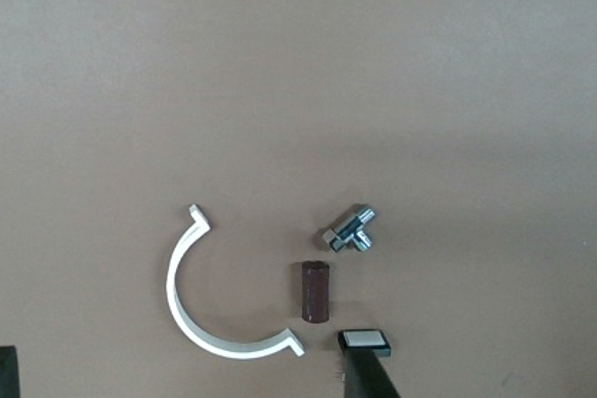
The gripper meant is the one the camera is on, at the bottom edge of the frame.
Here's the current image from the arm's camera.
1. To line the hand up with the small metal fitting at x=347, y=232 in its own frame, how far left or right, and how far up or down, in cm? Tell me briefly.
Go 14.7 cm to the right and 4.0 cm down.
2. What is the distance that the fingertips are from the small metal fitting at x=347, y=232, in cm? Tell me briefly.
44.5 cm in a straight line.
